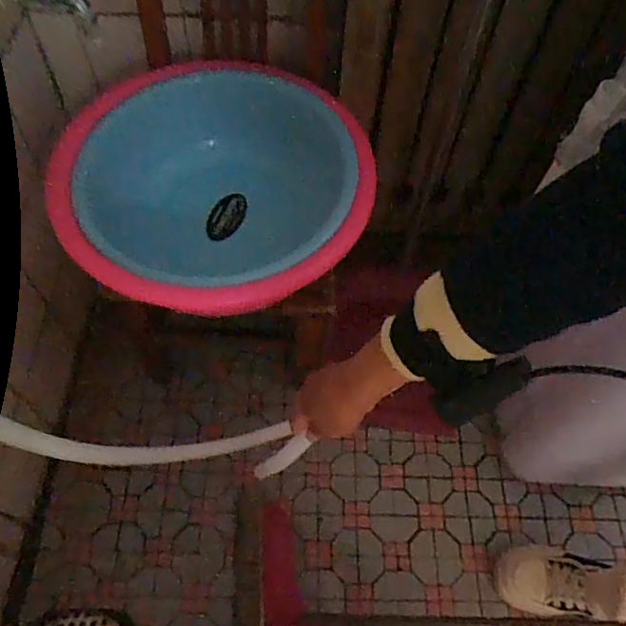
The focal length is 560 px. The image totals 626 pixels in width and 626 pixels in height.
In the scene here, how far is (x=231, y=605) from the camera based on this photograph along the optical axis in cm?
81.9

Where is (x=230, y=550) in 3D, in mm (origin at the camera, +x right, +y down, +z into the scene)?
(-126, 362, 850)

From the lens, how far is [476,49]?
64.6cm

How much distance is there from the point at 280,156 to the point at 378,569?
2.058 feet

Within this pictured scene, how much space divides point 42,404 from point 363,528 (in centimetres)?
54.1

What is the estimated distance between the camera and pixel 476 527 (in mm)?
885

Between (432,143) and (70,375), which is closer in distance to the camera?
(432,143)

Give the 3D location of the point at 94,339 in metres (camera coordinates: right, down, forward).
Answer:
(-0.355, 0.043, 0.905)

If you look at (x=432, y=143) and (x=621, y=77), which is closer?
(x=621, y=77)

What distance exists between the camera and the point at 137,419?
0.927 metres

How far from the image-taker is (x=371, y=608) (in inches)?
32.34

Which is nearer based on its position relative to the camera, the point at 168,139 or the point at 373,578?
the point at 168,139

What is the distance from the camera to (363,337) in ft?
3.081

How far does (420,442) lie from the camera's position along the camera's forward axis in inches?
36.97

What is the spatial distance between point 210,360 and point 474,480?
483 mm

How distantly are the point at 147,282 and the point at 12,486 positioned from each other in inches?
18.45

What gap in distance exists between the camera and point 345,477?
91.3cm

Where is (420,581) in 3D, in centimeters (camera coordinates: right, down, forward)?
(16.4, 40.7, 84.4)

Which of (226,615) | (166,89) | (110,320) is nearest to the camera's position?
(166,89)

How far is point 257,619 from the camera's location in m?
0.803

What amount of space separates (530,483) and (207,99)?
0.761 meters

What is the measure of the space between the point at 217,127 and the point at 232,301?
27.0cm

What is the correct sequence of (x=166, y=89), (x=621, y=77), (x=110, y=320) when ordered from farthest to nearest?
(x=110, y=320) > (x=166, y=89) > (x=621, y=77)
